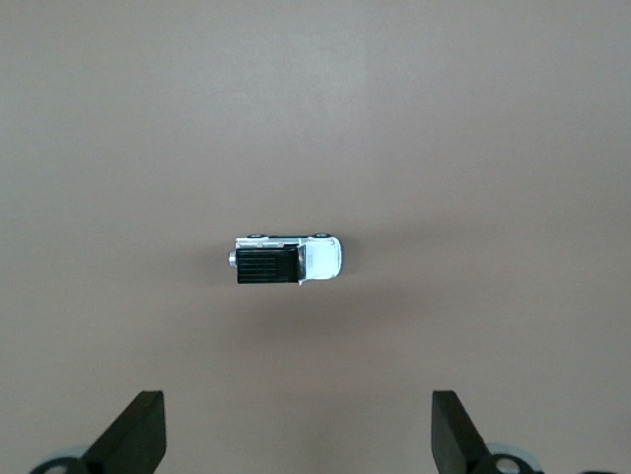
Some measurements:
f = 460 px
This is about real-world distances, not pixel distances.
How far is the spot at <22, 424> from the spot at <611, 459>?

31.6 in

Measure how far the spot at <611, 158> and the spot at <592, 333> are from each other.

9.0 in

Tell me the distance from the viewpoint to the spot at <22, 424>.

24.2 in

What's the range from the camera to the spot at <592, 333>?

23.1 in

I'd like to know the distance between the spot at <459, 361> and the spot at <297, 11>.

18.9 in

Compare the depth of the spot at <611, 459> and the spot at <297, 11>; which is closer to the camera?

the spot at <297, 11>

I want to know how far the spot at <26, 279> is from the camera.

22.7 in

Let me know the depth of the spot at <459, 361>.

23.4 in

